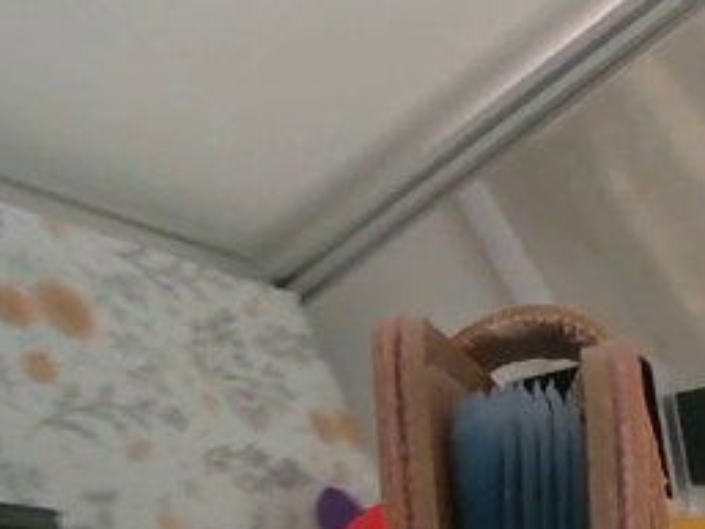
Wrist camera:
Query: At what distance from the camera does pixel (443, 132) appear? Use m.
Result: 0.882 metres
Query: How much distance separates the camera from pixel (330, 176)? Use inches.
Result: 35.5 inches
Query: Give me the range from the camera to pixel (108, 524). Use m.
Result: 0.550 metres
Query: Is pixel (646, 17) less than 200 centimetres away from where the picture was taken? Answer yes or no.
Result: yes
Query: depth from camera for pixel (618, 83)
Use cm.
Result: 88.2 centimetres
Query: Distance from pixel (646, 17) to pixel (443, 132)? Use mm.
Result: 186 millimetres
